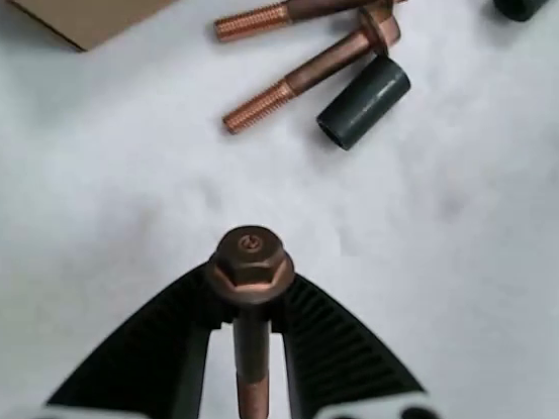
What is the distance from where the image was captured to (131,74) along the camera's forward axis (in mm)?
189

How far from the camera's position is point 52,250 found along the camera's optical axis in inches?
7.52

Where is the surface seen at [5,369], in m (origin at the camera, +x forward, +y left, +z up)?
(0.191, 0.116, -0.068)

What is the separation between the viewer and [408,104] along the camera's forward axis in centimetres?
18.5

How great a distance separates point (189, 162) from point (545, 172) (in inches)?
5.60

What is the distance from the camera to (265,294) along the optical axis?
11.3 cm

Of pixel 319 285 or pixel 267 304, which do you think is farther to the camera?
pixel 319 285

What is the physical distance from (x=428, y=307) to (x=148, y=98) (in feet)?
0.467

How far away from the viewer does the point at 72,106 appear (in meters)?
0.190

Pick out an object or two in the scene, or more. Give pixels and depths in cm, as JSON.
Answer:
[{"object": "bolt", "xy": [250, 267], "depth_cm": 11.2}]

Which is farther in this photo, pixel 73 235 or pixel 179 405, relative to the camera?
pixel 73 235

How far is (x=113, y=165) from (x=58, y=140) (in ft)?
0.085

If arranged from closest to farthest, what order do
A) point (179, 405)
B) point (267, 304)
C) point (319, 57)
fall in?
point (179, 405) < point (267, 304) < point (319, 57)

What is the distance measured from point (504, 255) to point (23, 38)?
21.7 cm

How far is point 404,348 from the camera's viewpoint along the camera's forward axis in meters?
0.184

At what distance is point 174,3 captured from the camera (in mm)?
187

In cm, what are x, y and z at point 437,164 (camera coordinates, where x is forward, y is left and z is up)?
(18.5, -6.3, 1.8)

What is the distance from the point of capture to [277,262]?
11.4 centimetres
